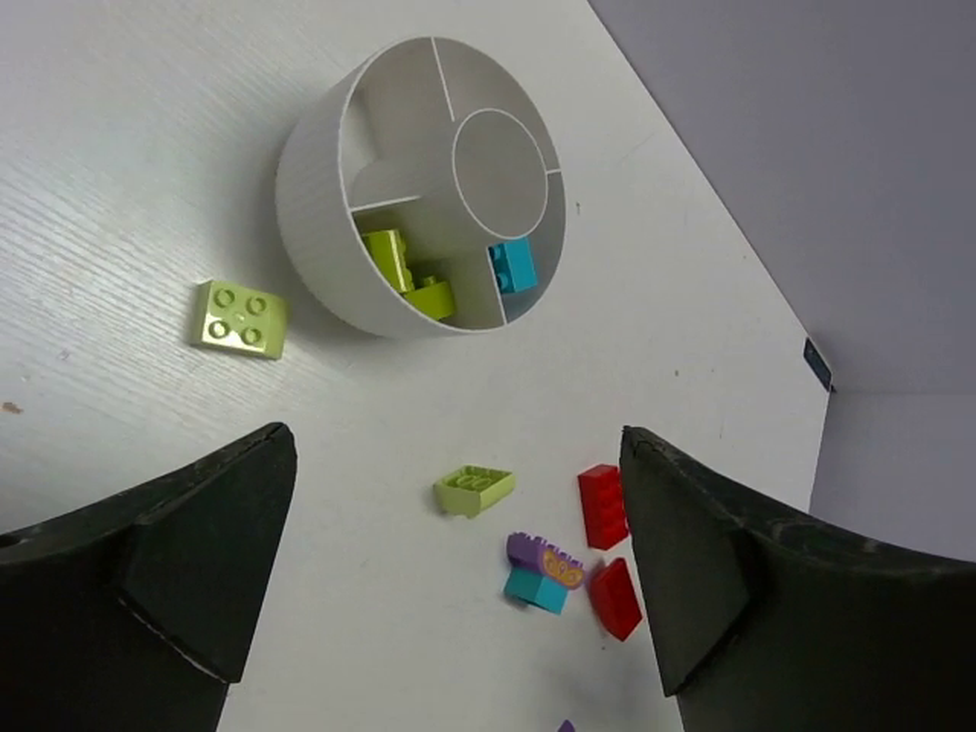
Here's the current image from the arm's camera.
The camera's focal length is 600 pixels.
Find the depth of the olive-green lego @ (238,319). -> 30.0 centimetres
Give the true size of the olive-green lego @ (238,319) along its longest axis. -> 4.4 centimetres
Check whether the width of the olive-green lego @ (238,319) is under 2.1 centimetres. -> No
